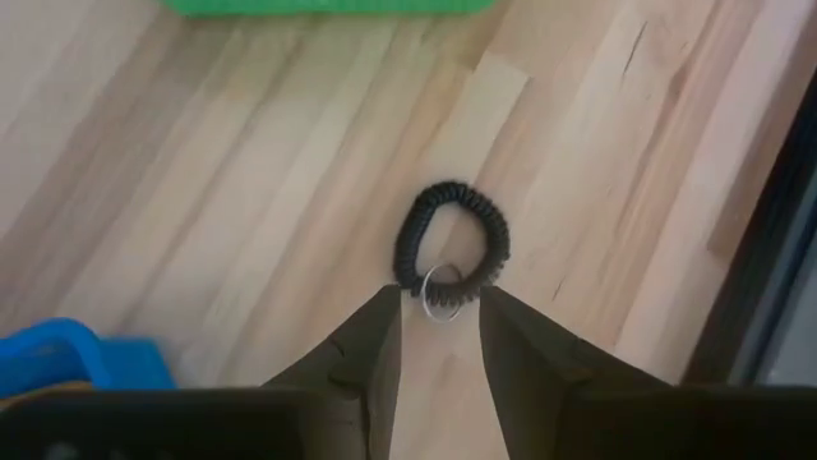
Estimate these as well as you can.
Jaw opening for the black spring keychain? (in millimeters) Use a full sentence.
The breadth of the black spring keychain is about 45 millimetres.
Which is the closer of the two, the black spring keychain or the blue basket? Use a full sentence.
When the black spring keychain and the blue basket are compared by distance to the camera, the closer is the blue basket.
